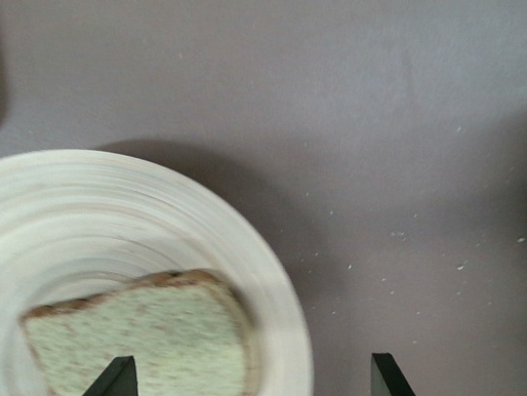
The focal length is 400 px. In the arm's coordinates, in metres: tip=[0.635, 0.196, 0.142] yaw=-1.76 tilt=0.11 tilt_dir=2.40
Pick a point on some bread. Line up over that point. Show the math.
Bread: pixel (186, 328)
Spot straight below the gripper: (270, 279)
Error right in the image: about -0.053 m
Error up in the image: about -0.027 m
Image right, in the arm's axes = (cos(yaw), sin(yaw)) = (cos(-1.76), sin(-1.76)) = (-0.188, -0.982)
Image up, in the arm's axes = (-sin(yaw), cos(yaw)) = (0.982, -0.188)
Move = error right * image right + error up * image up = -0.053 * (-0.188, -0.982) + (-0.027) * (0.982, -0.188) = (-0.017, 0.057) m
Goal = tip + move = (0.635, 0.196) + (-0.017, 0.057) = (0.618, 0.253) m
Distance to move = sqrt((-0.017)^2 + 0.057^2) = 0.059 m
Lined up before moving (within 0.02 m)? 0.059 >= 0.02, so no
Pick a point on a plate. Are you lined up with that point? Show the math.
Plate: pixel (50, 226)
Spot straight below the gripper: (270, 279)
Error right in the image: about -0.143 m
Error up in the image: about 0.035 m
Image right, in the arm's axes = (cos(yaw), sin(yaw)) = (cos(-1.76), sin(-1.76)) = (-0.188, -0.982)
Image up, in the arm's axes = (-sin(yaw), cos(yaw)) = (0.982, -0.188)
Move = error right * image right + error up * image up = -0.143 * (-0.188, -0.982) + 0.035 * (0.982, -0.188) = (0.061, 0.134) m
Goal = tip + move = (0.635, 0.196) + (0.061, 0.134) = (0.696, 0.330) m
Distance to move = sqrt(0.061^2 + 0.134^2) = 0.147 m
Lined up (within 0.02 m)? 0.147 >= 0.02, so no
